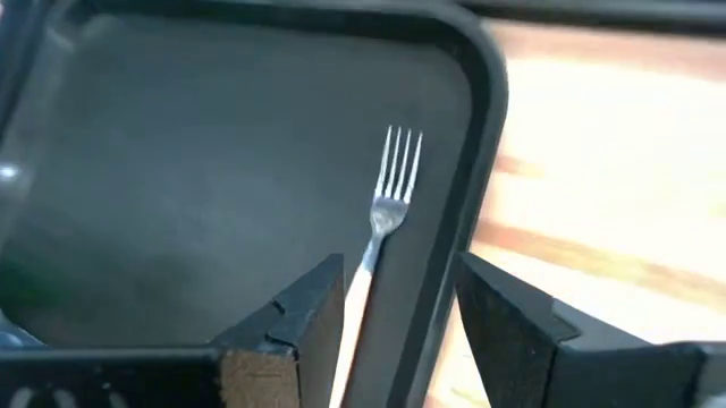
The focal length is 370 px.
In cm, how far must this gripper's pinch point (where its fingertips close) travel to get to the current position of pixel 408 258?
12.6

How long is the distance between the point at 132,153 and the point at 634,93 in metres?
0.384

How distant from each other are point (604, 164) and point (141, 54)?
39.3 cm

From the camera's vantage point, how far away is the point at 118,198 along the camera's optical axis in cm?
32.7

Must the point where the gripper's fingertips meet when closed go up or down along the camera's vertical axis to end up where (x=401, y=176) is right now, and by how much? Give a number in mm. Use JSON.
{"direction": "up", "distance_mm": 37}

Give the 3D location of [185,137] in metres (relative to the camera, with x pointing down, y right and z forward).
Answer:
(-0.057, -0.156, 0.311)

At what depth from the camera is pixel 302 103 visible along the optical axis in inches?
10.90

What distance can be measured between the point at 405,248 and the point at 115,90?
32.2 centimetres

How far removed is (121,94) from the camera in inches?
13.60

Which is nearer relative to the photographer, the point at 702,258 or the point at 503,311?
the point at 503,311

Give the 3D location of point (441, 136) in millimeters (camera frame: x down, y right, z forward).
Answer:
(-44, 47, 238)

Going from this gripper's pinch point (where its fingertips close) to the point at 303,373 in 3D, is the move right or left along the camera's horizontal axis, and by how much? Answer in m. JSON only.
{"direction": "left", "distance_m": 0.021}

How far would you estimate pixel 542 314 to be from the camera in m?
0.068

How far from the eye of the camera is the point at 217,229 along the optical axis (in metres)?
0.286

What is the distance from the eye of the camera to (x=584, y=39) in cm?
21.9

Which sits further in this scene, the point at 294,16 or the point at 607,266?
the point at 294,16

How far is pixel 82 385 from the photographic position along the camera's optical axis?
0.035 metres

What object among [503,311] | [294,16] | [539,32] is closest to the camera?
[503,311]

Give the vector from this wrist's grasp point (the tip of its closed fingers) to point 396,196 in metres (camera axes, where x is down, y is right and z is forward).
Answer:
(-0.024, 0.007, 0.129)

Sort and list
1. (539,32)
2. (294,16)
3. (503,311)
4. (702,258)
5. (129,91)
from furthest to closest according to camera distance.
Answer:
1. (129,91)
2. (294,16)
3. (539,32)
4. (702,258)
5. (503,311)

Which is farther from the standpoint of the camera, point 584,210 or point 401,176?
point 401,176

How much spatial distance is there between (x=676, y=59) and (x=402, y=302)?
208mm

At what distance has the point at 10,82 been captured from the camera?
390 millimetres

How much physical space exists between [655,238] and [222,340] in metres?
0.220

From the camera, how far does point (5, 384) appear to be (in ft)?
0.116

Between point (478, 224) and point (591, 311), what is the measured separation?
0.075 meters

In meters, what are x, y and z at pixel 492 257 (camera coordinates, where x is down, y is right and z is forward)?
(0.031, 0.073, 0.219)
